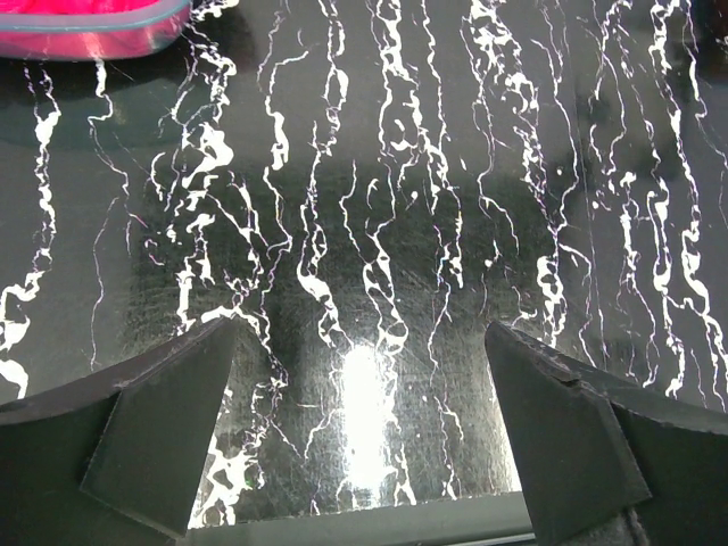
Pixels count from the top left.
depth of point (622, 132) 46.0 cm
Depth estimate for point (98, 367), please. 31.8 cm
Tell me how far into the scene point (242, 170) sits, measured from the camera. 36.6 cm
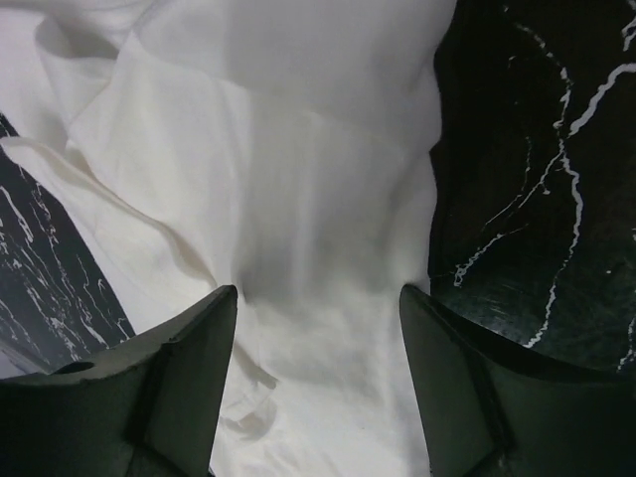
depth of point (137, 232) 18.3 cm
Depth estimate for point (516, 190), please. 11.0 cm
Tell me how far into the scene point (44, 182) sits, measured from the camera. 19.0 cm
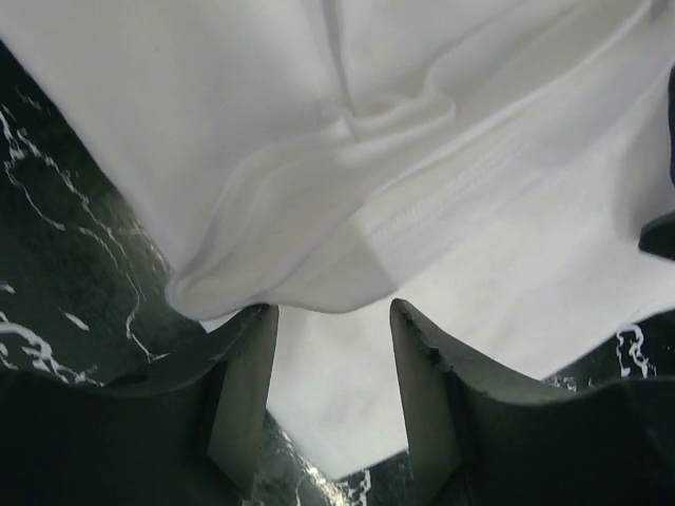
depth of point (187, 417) 6.3 cm
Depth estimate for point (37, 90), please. 13.9 cm
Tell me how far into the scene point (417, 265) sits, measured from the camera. 17.2 cm
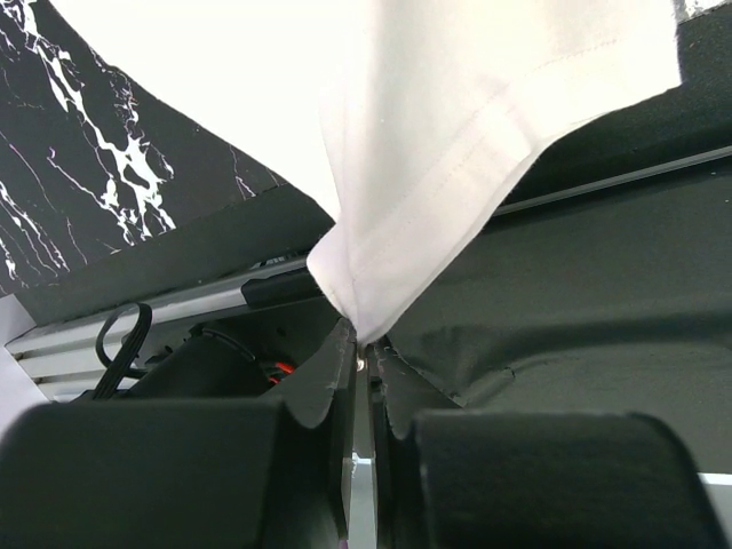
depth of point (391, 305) 15.1 cm
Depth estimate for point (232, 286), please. 24.4 cm
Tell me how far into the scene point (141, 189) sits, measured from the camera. 23.5 cm
